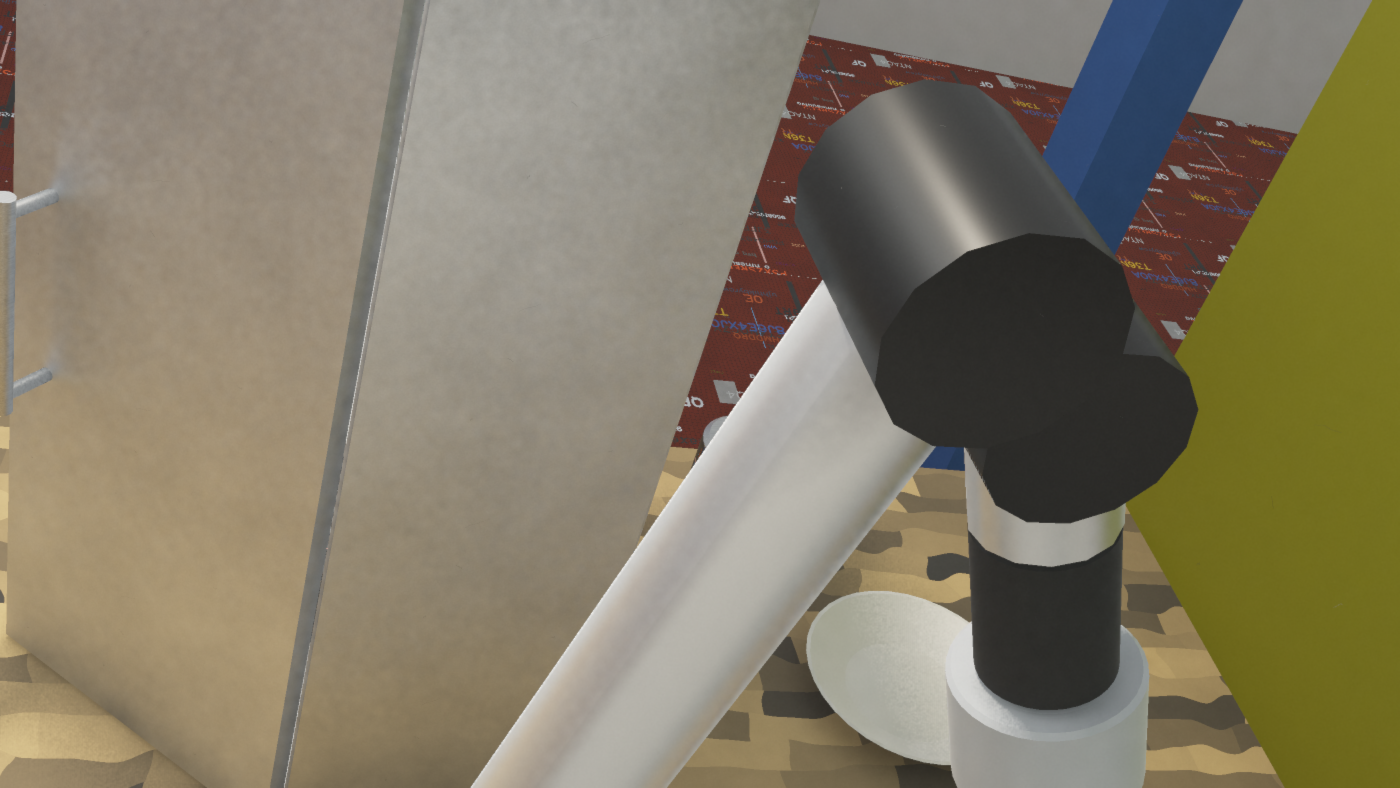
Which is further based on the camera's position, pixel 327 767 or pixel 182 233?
pixel 327 767

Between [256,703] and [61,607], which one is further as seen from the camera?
[61,607]

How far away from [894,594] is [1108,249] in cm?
83.5

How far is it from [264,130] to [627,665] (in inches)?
12.70

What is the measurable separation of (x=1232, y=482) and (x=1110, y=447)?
84.3cm

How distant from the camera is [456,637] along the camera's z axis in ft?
2.99

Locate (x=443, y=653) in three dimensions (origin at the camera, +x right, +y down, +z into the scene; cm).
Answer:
(-14.7, 14.8, 91.6)

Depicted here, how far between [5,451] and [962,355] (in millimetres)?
913

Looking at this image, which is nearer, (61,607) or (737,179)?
(737,179)

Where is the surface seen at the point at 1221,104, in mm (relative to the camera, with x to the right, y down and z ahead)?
(1462, -812, 4495)

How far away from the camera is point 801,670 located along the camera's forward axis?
120.5cm

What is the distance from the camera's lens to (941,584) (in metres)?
1.33

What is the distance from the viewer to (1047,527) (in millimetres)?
587

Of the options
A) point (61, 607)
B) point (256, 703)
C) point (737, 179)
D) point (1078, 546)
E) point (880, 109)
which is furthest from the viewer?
point (61, 607)

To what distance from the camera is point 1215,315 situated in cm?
138.3

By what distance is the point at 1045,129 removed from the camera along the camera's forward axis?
4.14 m

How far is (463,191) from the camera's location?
72.1cm

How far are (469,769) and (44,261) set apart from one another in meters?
0.39

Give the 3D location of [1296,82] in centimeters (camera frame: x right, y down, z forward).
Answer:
(166.6, -87.0, 448.0)

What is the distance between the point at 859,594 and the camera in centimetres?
125.2

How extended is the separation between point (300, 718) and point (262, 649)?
5.5cm

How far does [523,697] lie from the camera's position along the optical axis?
95.9 cm

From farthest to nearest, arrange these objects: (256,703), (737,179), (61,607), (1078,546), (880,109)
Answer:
(61,607) → (256,703) → (737,179) → (1078,546) → (880,109)
